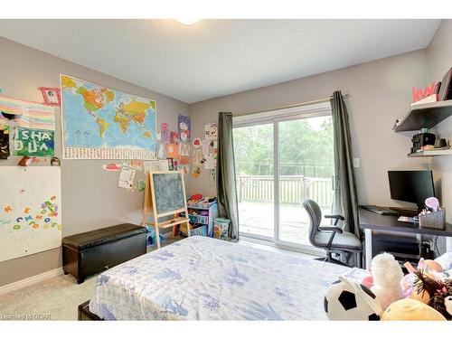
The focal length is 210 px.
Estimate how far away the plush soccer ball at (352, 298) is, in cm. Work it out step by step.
Edge pixels: (323, 309), (381, 309)
Physical size: about 22.6 cm
Apparent size = 381 - 323 = 58 px
Distance = focal length * physical size / apparent size = 210 * 22.6 / 58 = 81.8 cm
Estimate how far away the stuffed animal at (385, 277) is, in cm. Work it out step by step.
Edge pixels: (383, 253), (385, 309)
Physical size: about 24.6 cm
Apparent size = sqrt((385 - 383)^2 + (309 - 253)^2) = 56 px
Distance = focal length * physical size / apparent size = 210 * 24.6 / 56 = 92.2 cm
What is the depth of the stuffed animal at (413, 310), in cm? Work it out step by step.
Edge pixels: (381, 319), (446, 319)
Physical size: about 22.1 cm
Apparent size = 446 - 381 = 65 px
Distance = focal length * physical size / apparent size = 210 * 22.1 / 65 = 71.4 cm
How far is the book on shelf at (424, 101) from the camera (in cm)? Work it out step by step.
Edge pixels: (411, 104), (437, 98)
Physical size: about 19.4 cm
Apparent size = sqrt((437 - 411)^2 + (104 - 98)^2) = 27 px
Distance = focal length * physical size / apparent size = 210 * 19.4 / 27 = 150.9 cm
